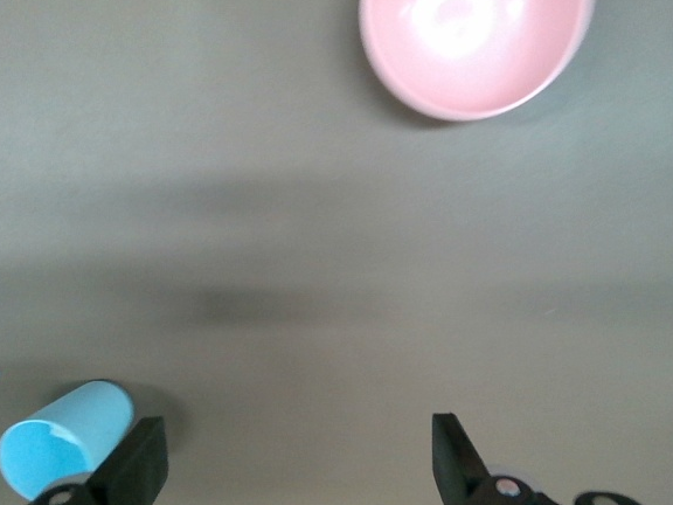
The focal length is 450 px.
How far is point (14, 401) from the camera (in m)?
0.43
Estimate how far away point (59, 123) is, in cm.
36.4
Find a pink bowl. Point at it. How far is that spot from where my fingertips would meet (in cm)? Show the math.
Where the fingertips would meet: pixel (301, 420), depth ≈ 16.4 cm
Pink bowl: pixel (477, 37), depth ≈ 31.3 cm
Ahead = object depth − fingertip depth = 31.3 − 16.4 = 14.9 cm
Right of the fingertips ≈ 11.3 cm
Down from the fingertips ≈ -21.1 cm
Total distance = √(ahead² + right² + down²) = √(14.9² + 11.3² + (-21.1)²) = 28.2 cm
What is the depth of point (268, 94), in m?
0.34
